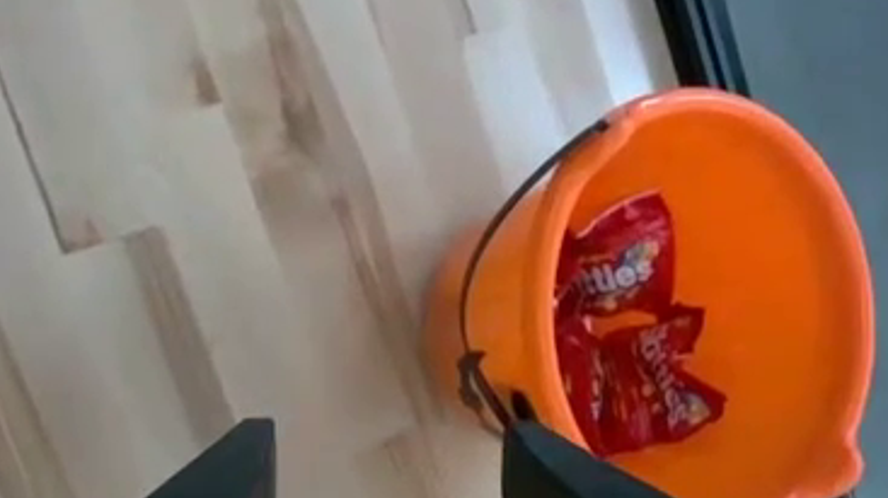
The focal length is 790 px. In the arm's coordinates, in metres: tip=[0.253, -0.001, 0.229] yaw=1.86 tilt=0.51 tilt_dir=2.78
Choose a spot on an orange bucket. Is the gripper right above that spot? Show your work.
Orange bucket: pixel (690, 143)
Spot straight below the gripper: (178, 395)
Gap right in the image ≈ 0.187 m
Gap up in the image ≈ 0.102 m
Image right, in the arm's axes = (cos(yaw), sin(yaw)) = (cos(1.86), sin(1.86)) = (-0.285, 0.958)
Image up, in the arm's axes = (-sin(yaw), cos(yaw)) = (-0.958, -0.285)
Move = gap right * image right + gap up * image up = 0.187 * (-0.285, 0.958) + 0.102 * (-0.958, -0.285) = (-0.151, 0.150) m
Goal = tip + move = (0.253, -0.001) + (-0.151, 0.150) = (0.102, 0.149) m
Length of the move = sqrt((-0.151)^2 + 0.150^2) = 0.213 m
Lined up (within 0.02 m)? 0.213 >= 0.02, so no
